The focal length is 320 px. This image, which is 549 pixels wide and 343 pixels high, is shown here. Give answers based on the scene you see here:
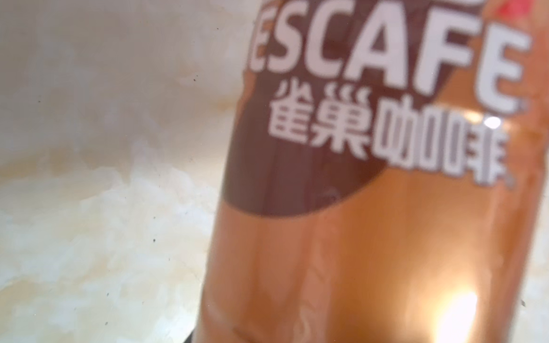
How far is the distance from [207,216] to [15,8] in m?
0.119

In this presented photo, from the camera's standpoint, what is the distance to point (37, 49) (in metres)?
0.150

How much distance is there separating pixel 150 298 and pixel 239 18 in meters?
0.140

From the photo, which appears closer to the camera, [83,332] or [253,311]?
[253,311]

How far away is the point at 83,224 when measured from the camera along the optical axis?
0.540ft

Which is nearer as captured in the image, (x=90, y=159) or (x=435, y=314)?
(x=435, y=314)

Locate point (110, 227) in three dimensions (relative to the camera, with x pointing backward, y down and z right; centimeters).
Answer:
(-16.7, 2.3, -7.6)

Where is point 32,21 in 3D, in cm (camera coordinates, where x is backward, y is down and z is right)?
(-14.8, -6.2, -10.4)

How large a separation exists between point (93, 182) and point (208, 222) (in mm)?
55

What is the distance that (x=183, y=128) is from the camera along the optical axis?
0.167 metres

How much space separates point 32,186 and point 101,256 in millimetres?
41

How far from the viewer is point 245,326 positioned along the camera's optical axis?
56mm

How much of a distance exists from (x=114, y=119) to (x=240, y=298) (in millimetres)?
132

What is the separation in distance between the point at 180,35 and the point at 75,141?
0.218 ft

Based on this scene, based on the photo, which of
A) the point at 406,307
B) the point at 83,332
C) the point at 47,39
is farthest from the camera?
the point at 83,332

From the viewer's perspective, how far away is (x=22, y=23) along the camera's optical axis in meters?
0.148

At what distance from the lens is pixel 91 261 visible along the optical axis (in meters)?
0.167

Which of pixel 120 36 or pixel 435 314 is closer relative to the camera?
pixel 435 314

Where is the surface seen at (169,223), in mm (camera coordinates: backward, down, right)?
(-172, 23, -51)

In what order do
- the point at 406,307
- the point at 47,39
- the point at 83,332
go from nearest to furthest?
the point at 406,307
the point at 47,39
the point at 83,332

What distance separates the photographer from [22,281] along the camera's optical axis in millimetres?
163

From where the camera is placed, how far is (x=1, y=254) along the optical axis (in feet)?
0.524

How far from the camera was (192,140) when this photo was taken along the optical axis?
16.8 cm
